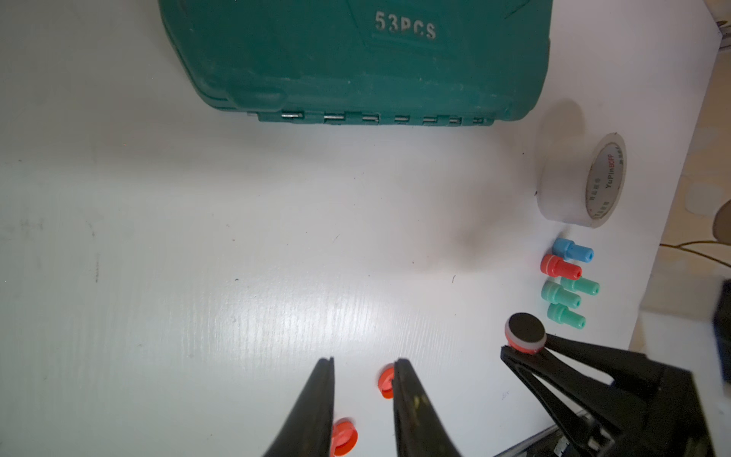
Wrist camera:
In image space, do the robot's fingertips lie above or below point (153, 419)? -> above
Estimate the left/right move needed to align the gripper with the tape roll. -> 22.9 cm right
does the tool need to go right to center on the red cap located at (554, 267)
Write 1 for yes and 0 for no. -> 1
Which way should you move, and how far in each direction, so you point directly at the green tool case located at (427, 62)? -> 3.6 cm right, then 10.1 cm up
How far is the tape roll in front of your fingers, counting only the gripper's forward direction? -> 19.8 cm
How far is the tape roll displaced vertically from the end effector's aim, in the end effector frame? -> 1.1 cm up
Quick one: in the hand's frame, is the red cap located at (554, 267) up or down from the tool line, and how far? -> 10.2 cm down
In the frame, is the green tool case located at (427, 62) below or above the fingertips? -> above
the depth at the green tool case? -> 14.6 cm
